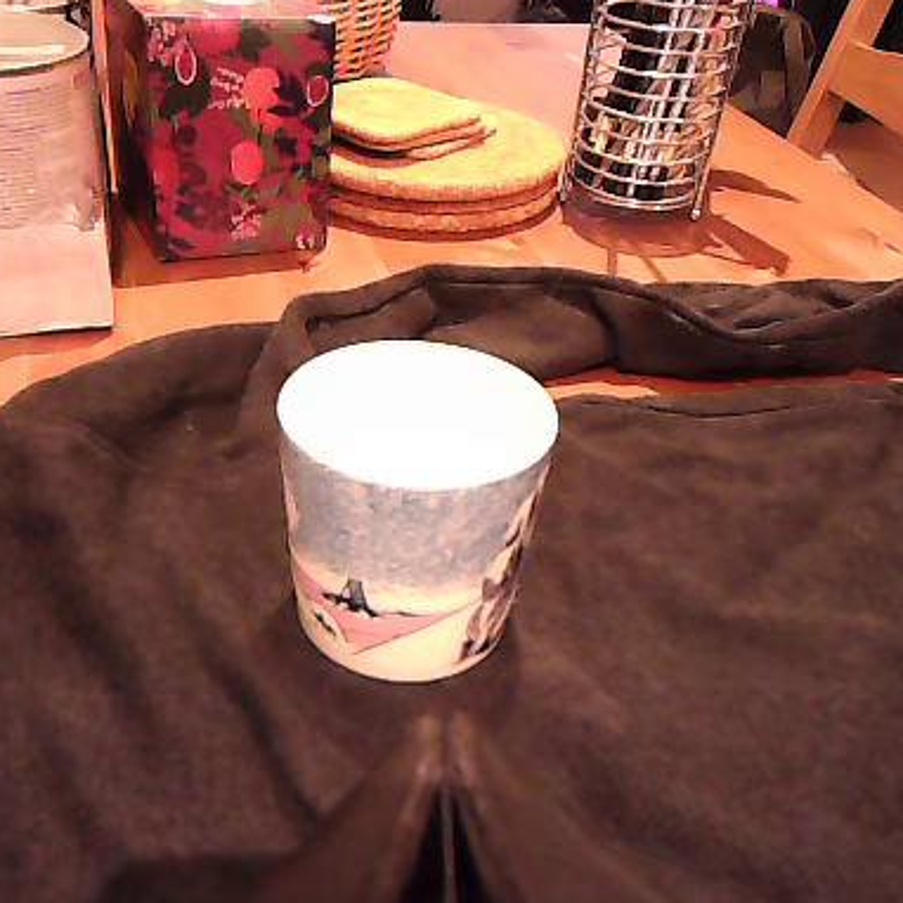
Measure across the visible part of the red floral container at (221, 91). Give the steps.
True size ≈ 12.1 cm
Edges: (219, 5), (219, 254)
Apparent size = 254 - 5 = 249 px
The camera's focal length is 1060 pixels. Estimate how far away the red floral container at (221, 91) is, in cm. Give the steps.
Distance from the camera = focal length * true size / apparent size = 1060 * 12.1 / 249 = 51.5 cm
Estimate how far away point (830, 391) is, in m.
0.480
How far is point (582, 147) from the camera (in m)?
0.650
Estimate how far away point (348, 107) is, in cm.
64.6
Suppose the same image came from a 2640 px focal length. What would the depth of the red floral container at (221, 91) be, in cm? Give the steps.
Distance from the camera = focal length * true size / apparent size = 2640 * 12.1 / 249 = 128.3 cm
